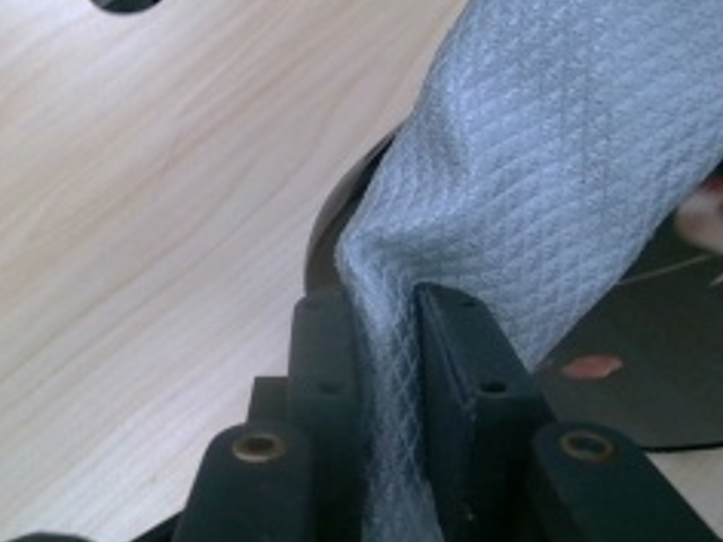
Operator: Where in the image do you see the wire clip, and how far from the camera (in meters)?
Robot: I can't see the wire clip here.
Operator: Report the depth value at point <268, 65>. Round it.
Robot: Around 0.36 metres
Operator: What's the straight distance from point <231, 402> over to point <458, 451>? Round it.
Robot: Around 0.23 metres
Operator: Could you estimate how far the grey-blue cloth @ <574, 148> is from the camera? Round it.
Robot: Around 0.11 metres
